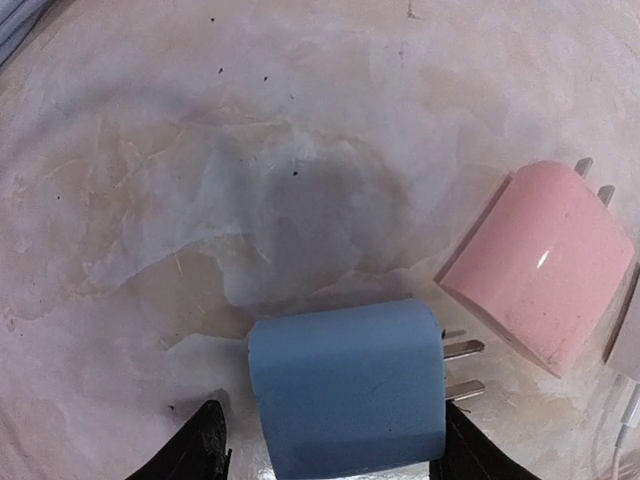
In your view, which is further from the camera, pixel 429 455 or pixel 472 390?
pixel 472 390

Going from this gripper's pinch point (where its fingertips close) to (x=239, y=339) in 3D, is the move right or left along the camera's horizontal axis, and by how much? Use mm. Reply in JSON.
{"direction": "left", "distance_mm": 25}

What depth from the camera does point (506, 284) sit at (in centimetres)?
7.0

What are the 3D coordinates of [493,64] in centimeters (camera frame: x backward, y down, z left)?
(-9.4, -5.6, -5.5)

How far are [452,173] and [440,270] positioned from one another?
1.10 inches

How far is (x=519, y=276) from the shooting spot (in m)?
0.07

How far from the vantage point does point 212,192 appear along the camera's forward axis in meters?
0.10

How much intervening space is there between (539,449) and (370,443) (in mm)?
85

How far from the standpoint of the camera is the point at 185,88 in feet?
0.31

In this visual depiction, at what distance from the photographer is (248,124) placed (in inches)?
3.74

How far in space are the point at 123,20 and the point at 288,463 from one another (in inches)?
5.65

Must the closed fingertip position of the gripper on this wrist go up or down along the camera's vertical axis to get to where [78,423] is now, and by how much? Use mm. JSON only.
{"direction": "down", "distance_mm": 18}

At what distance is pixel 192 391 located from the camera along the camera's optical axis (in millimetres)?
98

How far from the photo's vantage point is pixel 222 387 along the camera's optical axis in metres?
0.10

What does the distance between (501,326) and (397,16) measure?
0.09 metres

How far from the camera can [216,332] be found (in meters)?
0.10

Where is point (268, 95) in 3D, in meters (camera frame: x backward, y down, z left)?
(-0.095, -0.041, 0.015)

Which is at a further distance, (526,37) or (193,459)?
(526,37)

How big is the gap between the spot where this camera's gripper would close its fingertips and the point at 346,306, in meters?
0.03

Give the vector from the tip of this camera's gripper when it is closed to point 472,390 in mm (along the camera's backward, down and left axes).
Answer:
(-4, -3, -47)

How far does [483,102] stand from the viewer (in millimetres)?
95

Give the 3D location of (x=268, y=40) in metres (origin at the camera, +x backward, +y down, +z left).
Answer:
(-0.094, -0.060, 0.016)

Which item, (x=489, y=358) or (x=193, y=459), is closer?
(x=193, y=459)

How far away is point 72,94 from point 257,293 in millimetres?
94

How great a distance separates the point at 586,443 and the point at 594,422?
0.034 ft
